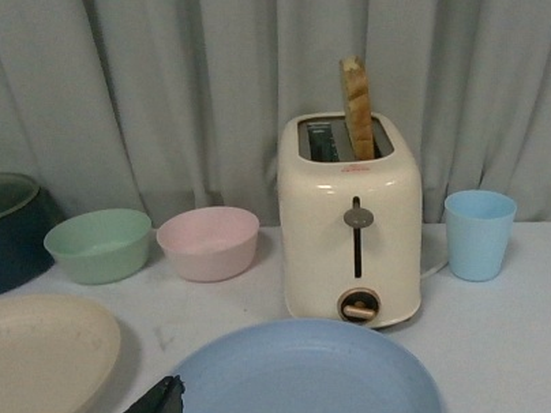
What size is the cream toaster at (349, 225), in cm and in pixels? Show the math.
True span ~ 17.9 cm
Edges: (349, 141), (349, 320)
Apparent span = 320 - 141 = 179 px
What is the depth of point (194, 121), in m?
0.634
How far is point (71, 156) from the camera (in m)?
0.658
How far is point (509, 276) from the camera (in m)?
0.616
